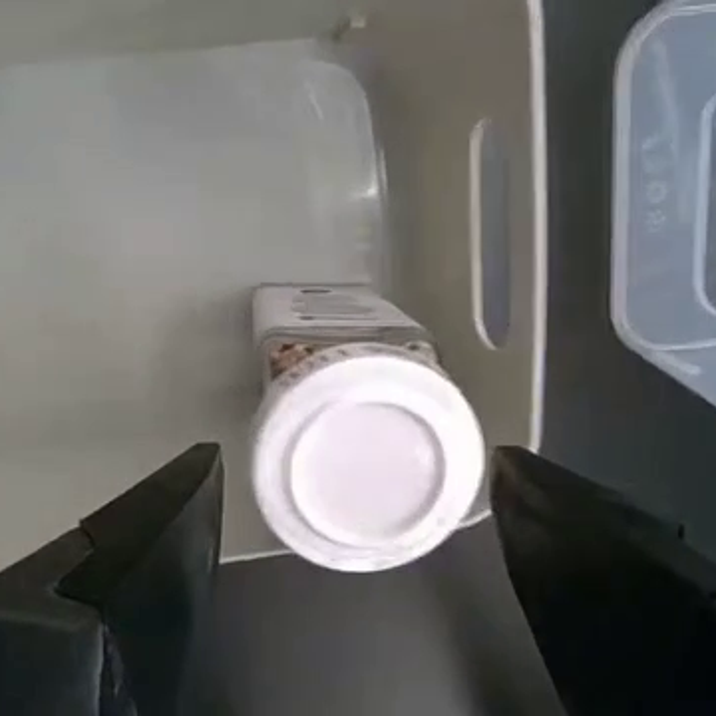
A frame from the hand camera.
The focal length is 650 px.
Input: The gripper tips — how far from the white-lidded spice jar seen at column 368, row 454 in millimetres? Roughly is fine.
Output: 7 mm.
